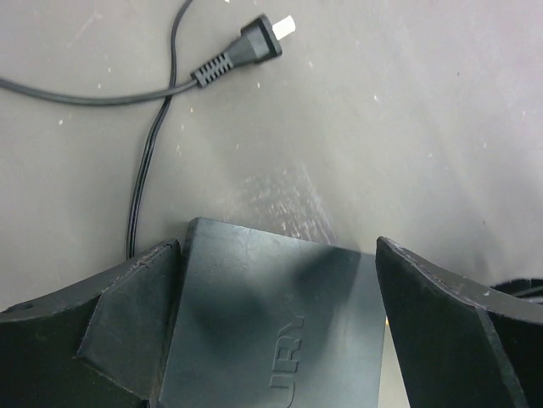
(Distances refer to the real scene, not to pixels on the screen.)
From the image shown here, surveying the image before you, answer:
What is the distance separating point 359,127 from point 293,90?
4.6 cm

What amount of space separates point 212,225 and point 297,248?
3.7cm

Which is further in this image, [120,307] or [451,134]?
[451,134]

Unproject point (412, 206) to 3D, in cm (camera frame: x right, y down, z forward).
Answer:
(8.6, 0.2, 20.8)

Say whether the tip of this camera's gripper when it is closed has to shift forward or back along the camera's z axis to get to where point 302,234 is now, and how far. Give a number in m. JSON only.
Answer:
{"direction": "forward", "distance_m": 0.029}

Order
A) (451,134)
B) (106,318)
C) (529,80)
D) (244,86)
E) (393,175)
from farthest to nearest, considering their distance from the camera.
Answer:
(529,80) > (451,134) > (393,175) > (244,86) > (106,318)

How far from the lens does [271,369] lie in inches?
5.25

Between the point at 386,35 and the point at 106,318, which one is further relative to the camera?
the point at 386,35

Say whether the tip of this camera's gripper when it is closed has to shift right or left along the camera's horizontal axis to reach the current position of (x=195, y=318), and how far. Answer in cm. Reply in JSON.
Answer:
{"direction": "left", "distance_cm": 3.1}

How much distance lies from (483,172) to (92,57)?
0.828 feet

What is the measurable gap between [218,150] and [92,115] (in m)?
0.058

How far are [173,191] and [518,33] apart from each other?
1.004ft

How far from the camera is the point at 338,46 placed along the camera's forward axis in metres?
0.201

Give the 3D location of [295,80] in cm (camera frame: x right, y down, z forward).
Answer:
(1.1, -7.0, 18.7)

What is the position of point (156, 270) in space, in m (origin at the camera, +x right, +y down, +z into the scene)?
(-0.043, 0.024, 0.119)

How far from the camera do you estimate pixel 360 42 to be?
20.8 centimetres

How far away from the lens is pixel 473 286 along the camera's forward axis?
0.294ft

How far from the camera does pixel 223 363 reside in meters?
0.126

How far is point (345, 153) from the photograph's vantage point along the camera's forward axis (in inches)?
7.65

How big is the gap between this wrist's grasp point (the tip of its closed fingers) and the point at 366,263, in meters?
0.042

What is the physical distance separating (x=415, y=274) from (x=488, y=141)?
0.627 feet

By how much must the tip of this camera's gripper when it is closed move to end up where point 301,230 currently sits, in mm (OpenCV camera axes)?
(13, -5, 29)

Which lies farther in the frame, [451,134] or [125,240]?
[451,134]

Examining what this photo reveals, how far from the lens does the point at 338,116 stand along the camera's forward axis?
0.195 metres

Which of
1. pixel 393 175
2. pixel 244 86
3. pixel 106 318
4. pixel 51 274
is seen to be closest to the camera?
pixel 106 318

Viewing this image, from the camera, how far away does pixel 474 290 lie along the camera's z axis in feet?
0.286

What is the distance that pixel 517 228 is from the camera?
24.3cm
